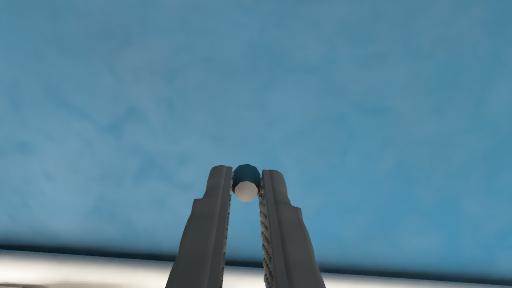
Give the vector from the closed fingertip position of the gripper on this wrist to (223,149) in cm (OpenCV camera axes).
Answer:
(-2.3, -1.5, 11.1)

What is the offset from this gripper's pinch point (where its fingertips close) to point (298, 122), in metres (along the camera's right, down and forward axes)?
(0.042, -0.039, 0.105)

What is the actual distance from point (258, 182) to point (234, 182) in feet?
0.040

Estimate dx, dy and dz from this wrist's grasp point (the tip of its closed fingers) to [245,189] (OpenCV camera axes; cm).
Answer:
(0.0, 0.3, -0.8)

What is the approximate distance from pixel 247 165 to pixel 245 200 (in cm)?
2.0

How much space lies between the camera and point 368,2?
243 mm

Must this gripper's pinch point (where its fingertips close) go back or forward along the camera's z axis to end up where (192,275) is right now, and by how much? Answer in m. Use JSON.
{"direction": "back", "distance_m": 0.081}

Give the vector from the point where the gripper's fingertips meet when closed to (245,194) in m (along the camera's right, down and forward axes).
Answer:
(0.000, 0.005, -0.007)

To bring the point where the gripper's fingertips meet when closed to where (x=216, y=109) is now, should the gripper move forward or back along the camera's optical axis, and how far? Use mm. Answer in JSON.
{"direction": "forward", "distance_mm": 99}

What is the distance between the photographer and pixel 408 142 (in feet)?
0.919

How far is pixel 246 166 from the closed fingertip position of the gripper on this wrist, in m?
0.009

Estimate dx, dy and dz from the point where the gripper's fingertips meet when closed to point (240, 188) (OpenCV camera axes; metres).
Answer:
(-0.003, 0.002, -0.009)

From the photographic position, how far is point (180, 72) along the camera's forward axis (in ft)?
0.839

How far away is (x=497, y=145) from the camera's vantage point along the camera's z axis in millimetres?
283

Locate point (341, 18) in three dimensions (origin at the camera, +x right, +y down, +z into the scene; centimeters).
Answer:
(6.6, -9.8, 24.6)

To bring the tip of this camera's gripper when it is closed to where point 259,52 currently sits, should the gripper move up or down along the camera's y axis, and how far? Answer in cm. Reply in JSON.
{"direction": "up", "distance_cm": 9.3}

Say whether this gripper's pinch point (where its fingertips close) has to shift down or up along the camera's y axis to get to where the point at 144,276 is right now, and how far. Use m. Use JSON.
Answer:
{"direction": "down", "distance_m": 0.100}

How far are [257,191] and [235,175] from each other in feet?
0.049

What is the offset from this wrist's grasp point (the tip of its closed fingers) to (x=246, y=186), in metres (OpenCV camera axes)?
(0.000, 0.001, -0.009)

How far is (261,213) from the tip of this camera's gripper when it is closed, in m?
0.030
